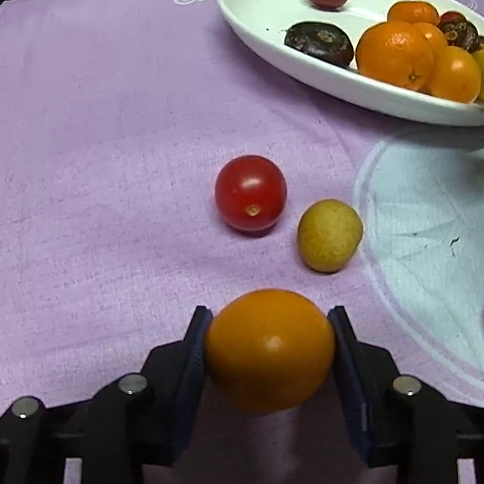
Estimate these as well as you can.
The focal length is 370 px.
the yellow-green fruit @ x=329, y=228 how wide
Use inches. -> About 0.9 inches.
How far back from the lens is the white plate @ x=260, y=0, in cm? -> About 25.7 centimeters.
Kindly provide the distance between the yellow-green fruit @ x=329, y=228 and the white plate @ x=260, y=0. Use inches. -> About 8.7 inches.
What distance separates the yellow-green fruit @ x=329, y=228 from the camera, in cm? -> About 13.0 centimeters.
